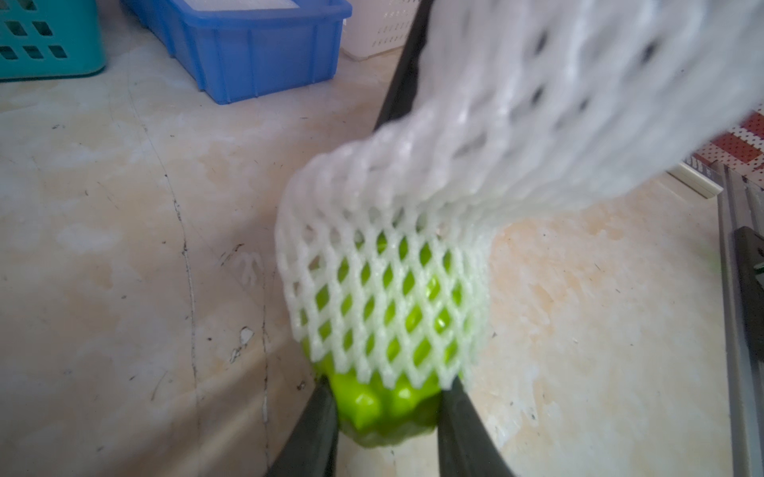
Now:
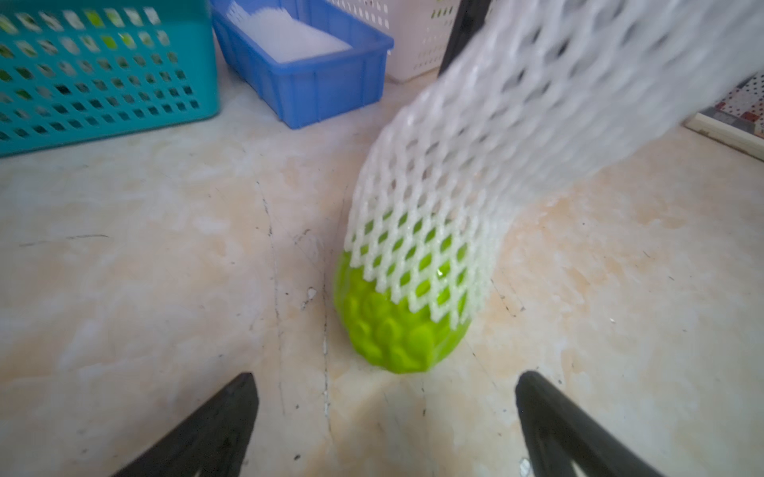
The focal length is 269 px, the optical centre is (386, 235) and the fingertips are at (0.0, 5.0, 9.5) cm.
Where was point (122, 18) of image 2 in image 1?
out of view
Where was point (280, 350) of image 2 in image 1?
[199, 426]
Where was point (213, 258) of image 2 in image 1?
[89, 290]
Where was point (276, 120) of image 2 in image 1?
[195, 89]
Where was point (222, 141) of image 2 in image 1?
[109, 111]
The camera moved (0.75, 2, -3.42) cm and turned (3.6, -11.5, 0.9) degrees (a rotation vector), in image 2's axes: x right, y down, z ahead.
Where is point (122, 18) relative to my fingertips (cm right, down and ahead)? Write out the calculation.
In image 1: out of view, so can't triangulate
Depth by eye ≈ 17.8 cm
Right of the camera ≈ -17.6 cm
Down from the camera ≈ -13.5 cm
From the fingertips = (right, down, depth) − fingertips = (-17.6, -13.5, 17.8) − (0.0, 5.0, 9.5) = (-17.6, -18.5, 8.3) cm
Between the fingers? no
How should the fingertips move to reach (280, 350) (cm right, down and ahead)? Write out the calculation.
In image 1: (199, 426)
Lens distortion: small
Without the rotation = (199, 426) rotated by (-3.6, 11.5, -0.9) degrees = (267, 432)
Parallax in y = 432 − 350 = 82 px
Pixels from centre = 432 − 235 = 197 px
Depth = (focal length × move down − pixels from centre × move ahead) / parallax = (269 × 2 − 197 × (-3.42)) / 82 = (538 − (-673.74)) / 82 = 1211.74 / 82 = 14.8 cm
Right of the camera ≈ -5.8 cm
Down from the camera ≈ 5.9 cm
From the fingertips = (right, down, depth) − fingertips = (-5.8, 5.9, 14.8) − (0.0, 5.0, 9.5) = (-5.8, 0.9, 5.3) cm
Between the fingers? no
